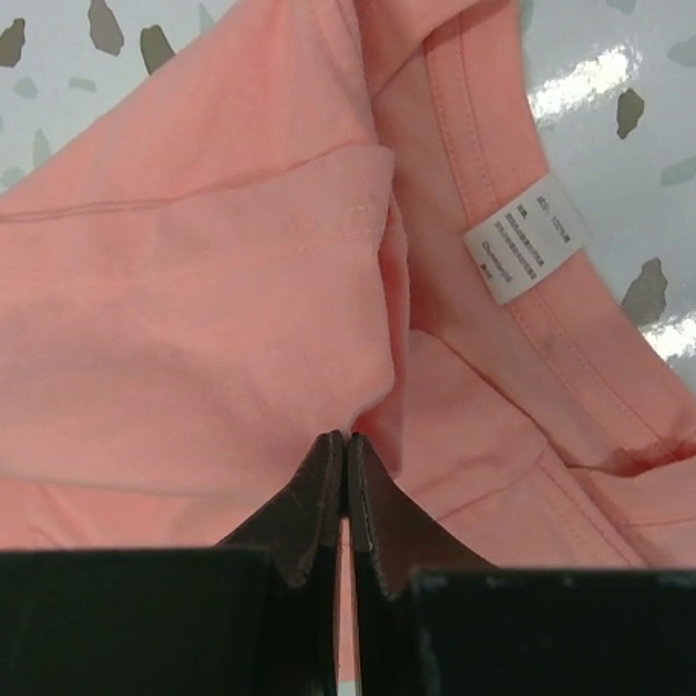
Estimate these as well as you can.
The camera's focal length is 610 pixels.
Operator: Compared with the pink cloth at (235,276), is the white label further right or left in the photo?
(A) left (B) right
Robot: B
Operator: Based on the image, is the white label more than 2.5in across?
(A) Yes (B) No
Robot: B
